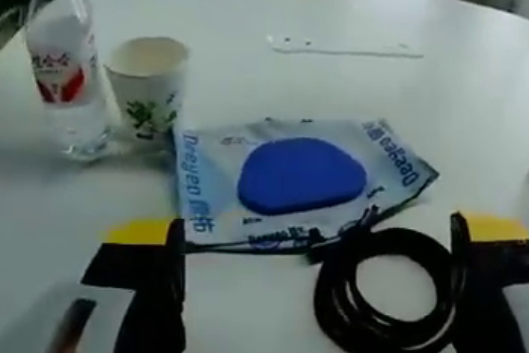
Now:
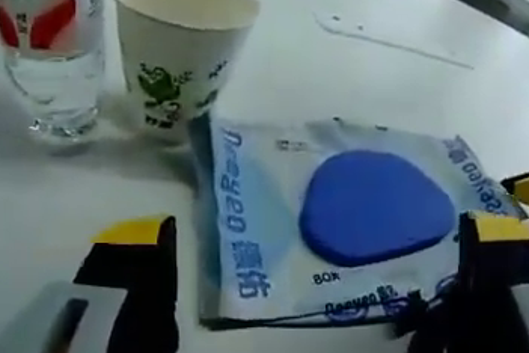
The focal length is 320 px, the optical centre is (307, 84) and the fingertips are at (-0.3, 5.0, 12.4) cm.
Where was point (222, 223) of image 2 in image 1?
[183, 189]
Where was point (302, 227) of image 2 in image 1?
[239, 191]
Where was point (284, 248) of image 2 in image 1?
[225, 203]
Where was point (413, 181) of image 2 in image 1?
[330, 156]
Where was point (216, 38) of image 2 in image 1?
[163, 79]
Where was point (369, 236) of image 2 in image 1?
[288, 195]
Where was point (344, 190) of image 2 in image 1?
[271, 167]
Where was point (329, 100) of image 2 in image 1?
[271, 105]
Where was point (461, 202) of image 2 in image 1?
[376, 169]
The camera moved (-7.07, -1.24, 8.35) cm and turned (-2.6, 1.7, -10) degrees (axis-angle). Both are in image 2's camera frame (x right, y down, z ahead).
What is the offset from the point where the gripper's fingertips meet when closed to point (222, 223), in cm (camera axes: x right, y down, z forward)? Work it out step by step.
Same point in image 1: (183, 189)
Lens distortion: significant, but it mostly cancels in the depth
Corrected for the turn = (183, 189) rotated by (2.6, -1.7, 10) degrees = (158, 151)
Shift in y = 151 - 223 = -72 px
Pixels from centre = 151 - 84 = 67 px
Depth = (focal length × move down - pixels from centre × move ahead) / shift = (320 × (-1.24) - 67 × 8.35) / (-72) = (-396.8 - 559.45) / (-72) = -956.25 / (-72) = 13.3 cm
Right of the camera ≈ -3.9 cm
Down from the camera ≈ 6.3 cm
From the fingertips = (right, down, depth) - fingertips = (-3.9, 6.3, 13.3) - (-0.3, 5.0, 12.4) = (-3.6, 1.3, 0.9) cm
Is that point where the fingertips would close? maybe
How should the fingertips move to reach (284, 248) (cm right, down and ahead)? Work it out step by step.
Same point in image 1: (225, 203)
Lens distortion: too large to triangulate
Depth ≈ 14.0 cm
Right of the camera ≈ -1.1 cm
Down from the camera ≈ 7.9 cm
From the fingertips = (right, down, depth) - fingertips = (-1.1, 7.9, 14.0) - (-0.3, 5.0, 12.4) = (-0.8, 2.9, 1.6) cm
Is that point where the fingertips would close? no
